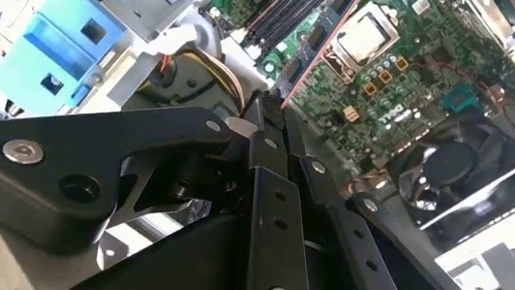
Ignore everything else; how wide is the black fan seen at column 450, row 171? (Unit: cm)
8.8 centimeters.
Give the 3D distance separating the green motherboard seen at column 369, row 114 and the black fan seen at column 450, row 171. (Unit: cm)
10.8 centimeters.
